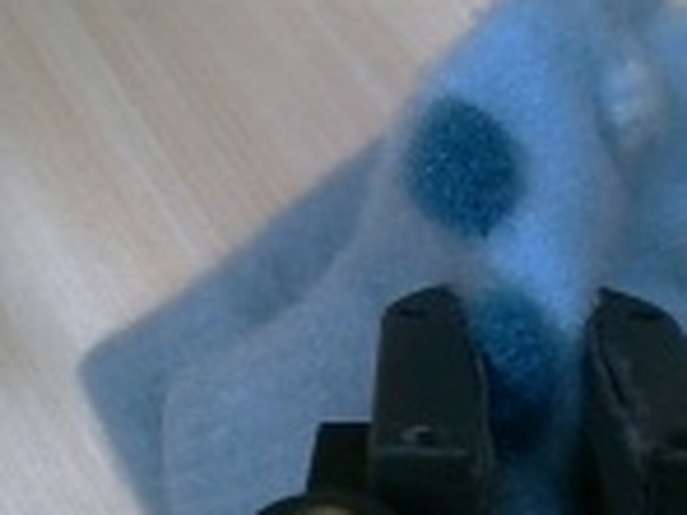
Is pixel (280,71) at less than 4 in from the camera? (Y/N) N
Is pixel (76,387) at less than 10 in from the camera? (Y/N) Y
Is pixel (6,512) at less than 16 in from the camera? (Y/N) Y
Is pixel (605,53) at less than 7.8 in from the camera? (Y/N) Y
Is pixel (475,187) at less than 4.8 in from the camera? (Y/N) Y
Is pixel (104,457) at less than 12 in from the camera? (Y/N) Y
